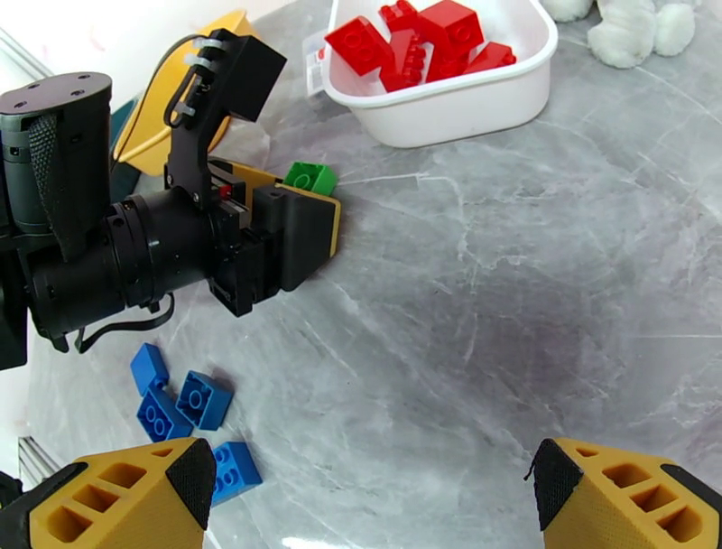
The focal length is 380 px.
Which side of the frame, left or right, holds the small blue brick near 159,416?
Left
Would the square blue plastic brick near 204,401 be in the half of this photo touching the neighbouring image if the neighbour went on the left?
Yes
